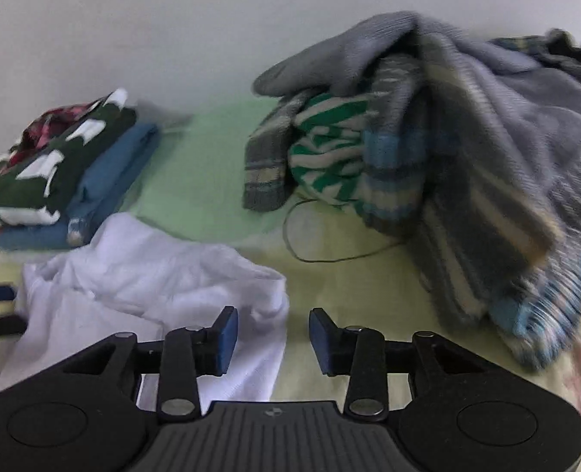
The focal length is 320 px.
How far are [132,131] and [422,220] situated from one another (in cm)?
32.3

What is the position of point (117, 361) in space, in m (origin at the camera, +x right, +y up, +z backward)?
(-0.044, -0.032, -0.069)

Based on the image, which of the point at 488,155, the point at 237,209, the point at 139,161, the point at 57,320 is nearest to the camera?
the point at 488,155

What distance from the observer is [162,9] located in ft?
0.961

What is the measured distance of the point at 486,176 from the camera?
0.416ft

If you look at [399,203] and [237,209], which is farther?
[237,209]

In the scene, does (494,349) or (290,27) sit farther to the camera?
(290,27)

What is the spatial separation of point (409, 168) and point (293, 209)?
0.322 ft

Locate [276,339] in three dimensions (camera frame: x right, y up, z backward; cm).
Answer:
(-0.6, -5.0, -15.0)

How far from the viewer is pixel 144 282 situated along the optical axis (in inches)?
7.68

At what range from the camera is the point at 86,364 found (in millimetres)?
66

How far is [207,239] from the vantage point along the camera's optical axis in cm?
24.8

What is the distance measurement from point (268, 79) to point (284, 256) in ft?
0.560

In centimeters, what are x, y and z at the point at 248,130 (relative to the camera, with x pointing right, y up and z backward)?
(-4.7, 12.1, -35.0)

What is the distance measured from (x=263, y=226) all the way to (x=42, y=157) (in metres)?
0.248

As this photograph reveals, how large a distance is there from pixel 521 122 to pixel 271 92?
0.208m

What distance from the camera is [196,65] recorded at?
350 mm

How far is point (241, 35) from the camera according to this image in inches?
12.43

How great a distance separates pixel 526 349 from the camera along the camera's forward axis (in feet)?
0.409

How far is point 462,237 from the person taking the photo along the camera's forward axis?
0.482ft

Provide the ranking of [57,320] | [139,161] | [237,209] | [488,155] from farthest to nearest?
[139,161] → [237,209] → [57,320] → [488,155]

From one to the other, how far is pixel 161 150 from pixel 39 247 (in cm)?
20.1

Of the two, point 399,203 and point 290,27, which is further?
point 290,27
